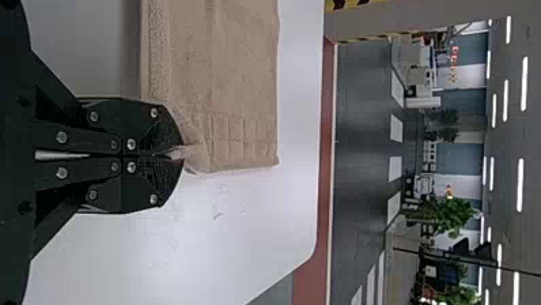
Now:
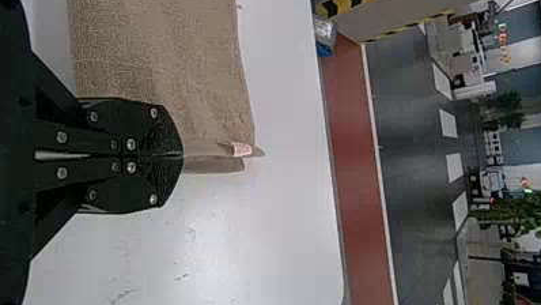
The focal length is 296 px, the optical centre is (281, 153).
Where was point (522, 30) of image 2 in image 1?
[470, 55]
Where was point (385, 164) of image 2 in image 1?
[338, 158]
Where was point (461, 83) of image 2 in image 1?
[413, 94]
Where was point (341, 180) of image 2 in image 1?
hidden
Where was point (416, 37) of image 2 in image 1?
[382, 45]
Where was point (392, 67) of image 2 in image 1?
[357, 69]
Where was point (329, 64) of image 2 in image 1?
hidden
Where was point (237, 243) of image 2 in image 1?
[264, 201]
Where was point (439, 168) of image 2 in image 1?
[382, 168]
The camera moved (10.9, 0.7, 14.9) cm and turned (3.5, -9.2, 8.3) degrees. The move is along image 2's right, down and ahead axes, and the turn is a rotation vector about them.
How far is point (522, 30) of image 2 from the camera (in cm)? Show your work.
In image 1: (470, 55)
Lens distortion: small
Without the rotation = (470, 55) rotated by (-3.5, 9.2, -8.3) degrees = (522, 32)
Disparity in y = 32 - 30 = 2 px, too small to triangulate
Estimated depth ≈ 951.7 cm
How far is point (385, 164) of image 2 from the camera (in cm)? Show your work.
In image 1: (338, 158)
Lens distortion: small
Without the rotation = (338, 158) rotated by (-3.5, 9.2, -8.3) degrees = (391, 164)
Disparity in x = 391 - 385 = 6 px, too small to triangulate
Estimated depth ≈ 308.3 cm
